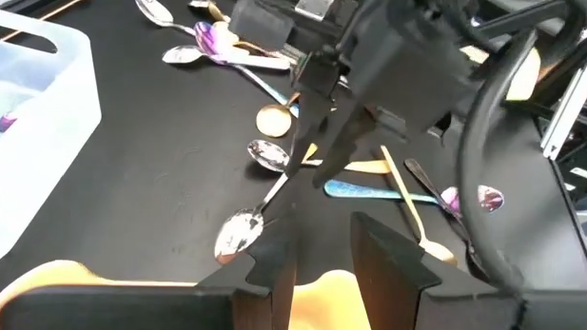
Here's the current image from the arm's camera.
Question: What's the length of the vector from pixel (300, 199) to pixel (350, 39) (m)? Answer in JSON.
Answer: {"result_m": 0.177}

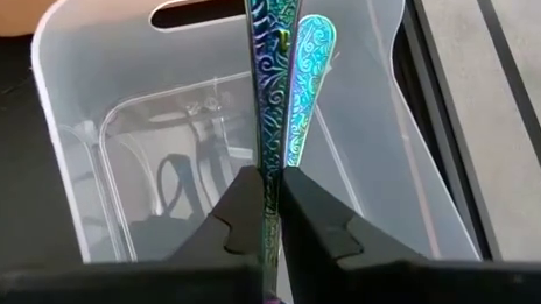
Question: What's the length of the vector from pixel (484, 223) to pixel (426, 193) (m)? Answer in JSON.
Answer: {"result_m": 0.064}

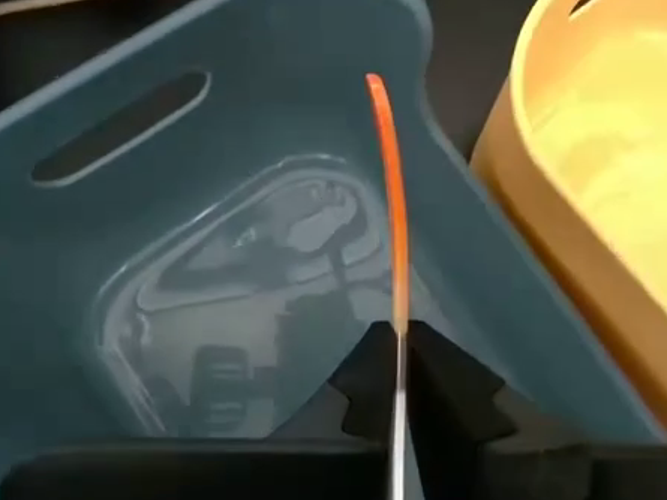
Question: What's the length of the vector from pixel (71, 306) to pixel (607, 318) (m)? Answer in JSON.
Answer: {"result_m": 0.162}

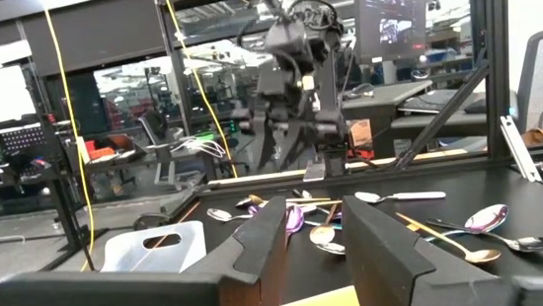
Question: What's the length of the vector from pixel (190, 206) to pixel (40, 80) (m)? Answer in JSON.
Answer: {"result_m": 3.191}

